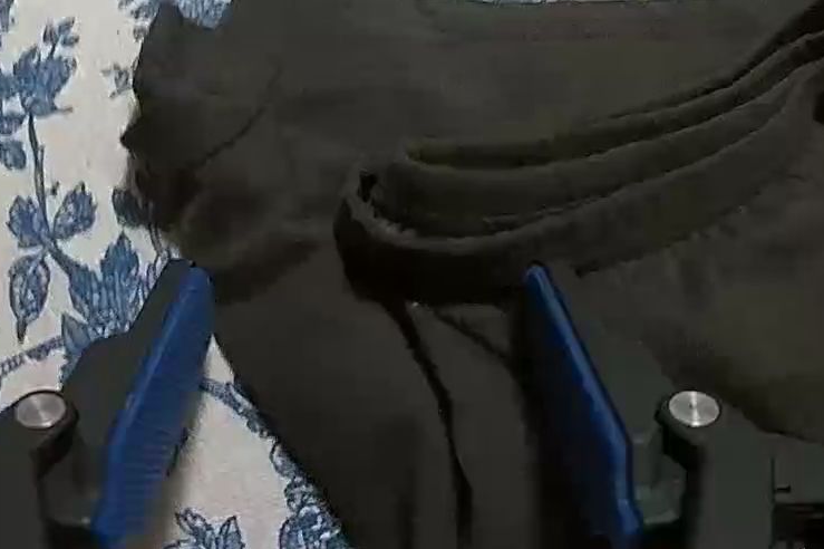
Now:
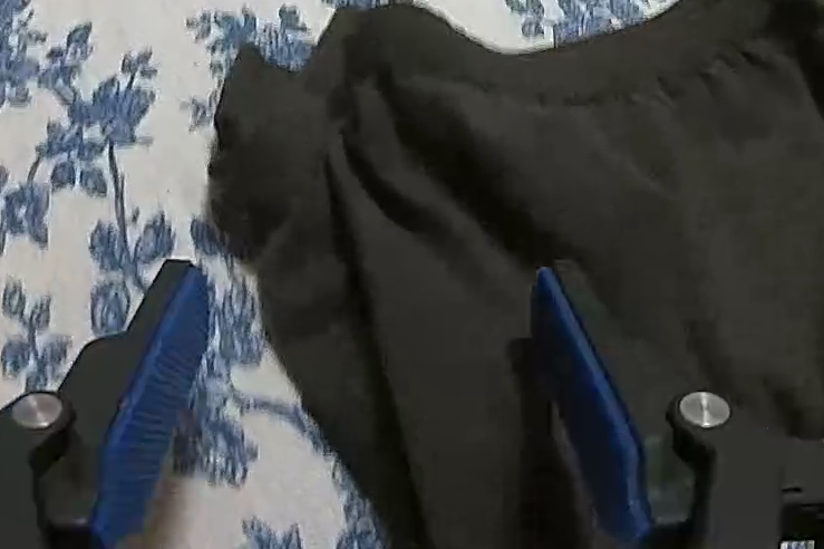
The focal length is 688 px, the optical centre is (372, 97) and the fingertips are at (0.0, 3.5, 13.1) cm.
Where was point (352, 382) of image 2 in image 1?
[287, 358]
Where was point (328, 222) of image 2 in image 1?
[256, 188]
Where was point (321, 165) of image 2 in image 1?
[246, 127]
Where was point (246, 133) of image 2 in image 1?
[166, 96]
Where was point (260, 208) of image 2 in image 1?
[182, 173]
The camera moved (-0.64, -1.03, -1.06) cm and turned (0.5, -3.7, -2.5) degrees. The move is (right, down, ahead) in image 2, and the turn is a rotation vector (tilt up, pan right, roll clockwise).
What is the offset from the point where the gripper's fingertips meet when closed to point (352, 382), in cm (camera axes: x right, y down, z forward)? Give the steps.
In image 1: (287, 358)
Lens distortion: too large to triangulate
Estimated depth ≈ 13.6 cm
Right of the camera ≈ -0.4 cm
Down from the camera ≈ 6.0 cm
Offset = (right, down, depth) - fingertips = (-0.4, 6.0, 13.6) - (0.0, 3.5, 13.1) = (-0.4, 2.5, 0.5) cm
Is that point where the fingertips would close? no
